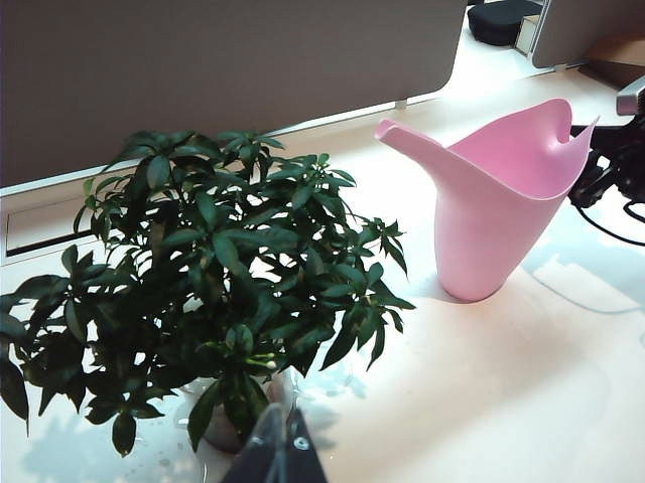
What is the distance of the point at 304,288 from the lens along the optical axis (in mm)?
250

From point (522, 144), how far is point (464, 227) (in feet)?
0.44

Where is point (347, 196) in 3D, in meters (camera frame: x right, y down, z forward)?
(0.025, -0.073, 0.720)

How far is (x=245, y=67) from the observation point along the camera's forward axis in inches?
27.89

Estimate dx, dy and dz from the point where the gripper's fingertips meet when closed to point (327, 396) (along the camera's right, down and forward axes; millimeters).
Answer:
(5, 127, 394)

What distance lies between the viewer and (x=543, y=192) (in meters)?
0.50

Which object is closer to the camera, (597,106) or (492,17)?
(597,106)

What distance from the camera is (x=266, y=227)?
0.793 feet

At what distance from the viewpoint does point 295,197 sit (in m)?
0.26

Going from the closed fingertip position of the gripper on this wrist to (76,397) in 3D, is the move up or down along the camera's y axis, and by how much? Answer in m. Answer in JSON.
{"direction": "down", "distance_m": 0.056}

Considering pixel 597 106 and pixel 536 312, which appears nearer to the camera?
pixel 536 312

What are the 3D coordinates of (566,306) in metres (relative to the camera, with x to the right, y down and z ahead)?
(0.295, 0.080, 0.575)

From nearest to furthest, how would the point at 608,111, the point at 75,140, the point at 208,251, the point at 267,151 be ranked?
the point at 208,251 < the point at 267,151 < the point at 75,140 < the point at 608,111

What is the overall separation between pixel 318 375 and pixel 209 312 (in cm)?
32.0

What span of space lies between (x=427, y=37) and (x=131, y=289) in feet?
2.41

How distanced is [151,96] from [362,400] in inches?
20.67

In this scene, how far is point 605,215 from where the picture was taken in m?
0.69

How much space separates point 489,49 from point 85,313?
3.627 ft

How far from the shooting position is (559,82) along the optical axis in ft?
3.24

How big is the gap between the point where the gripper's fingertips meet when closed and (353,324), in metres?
0.14

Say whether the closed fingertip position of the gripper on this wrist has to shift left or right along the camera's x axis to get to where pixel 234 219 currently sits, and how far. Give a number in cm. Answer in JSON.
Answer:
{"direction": "left", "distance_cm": 4.2}

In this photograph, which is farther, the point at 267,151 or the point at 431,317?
the point at 431,317

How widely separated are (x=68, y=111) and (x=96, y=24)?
132 millimetres

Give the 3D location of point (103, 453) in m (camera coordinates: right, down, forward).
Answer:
(-0.222, 0.205, 0.447)

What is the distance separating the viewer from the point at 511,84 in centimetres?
97.8

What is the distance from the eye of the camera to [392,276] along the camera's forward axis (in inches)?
23.91

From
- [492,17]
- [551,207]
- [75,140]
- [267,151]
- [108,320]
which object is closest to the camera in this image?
[108,320]
